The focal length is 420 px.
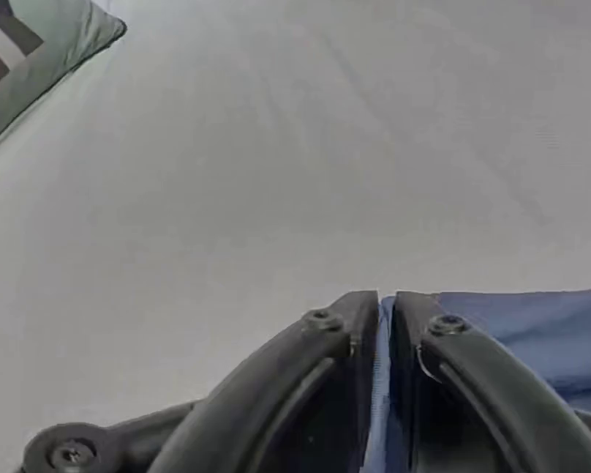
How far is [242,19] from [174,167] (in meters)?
0.247

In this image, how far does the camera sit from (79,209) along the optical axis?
0.306m

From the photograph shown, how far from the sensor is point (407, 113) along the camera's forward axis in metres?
0.322

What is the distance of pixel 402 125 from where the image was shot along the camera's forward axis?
12.41 inches

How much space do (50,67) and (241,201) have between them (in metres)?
0.293

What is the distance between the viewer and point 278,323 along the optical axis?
239 mm

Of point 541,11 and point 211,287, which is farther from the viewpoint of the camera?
point 541,11

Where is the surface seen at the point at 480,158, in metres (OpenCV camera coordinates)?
(0.137, -0.055, 0.284)

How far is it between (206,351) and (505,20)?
0.463 metres

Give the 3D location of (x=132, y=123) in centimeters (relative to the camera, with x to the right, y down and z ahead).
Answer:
(-15.2, -9.3, 35.9)

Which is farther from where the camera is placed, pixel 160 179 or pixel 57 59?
pixel 57 59

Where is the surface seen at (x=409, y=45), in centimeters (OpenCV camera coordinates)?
(11.4, -19.4, 38.2)

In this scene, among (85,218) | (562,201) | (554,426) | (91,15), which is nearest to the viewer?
(554,426)

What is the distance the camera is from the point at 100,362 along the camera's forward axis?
237 millimetres

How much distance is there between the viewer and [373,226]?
0.870 feet

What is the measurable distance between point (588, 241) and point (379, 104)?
0.201 meters

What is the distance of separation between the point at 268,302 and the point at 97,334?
112 mm

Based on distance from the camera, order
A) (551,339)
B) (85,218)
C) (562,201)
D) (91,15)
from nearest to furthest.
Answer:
(551,339), (562,201), (85,218), (91,15)

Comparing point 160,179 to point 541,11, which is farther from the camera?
point 541,11

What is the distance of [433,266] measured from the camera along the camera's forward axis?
0.243 meters

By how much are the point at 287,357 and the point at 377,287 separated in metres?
0.162

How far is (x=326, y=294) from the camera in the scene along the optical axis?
24.4 cm

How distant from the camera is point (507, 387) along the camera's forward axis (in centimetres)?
7.0
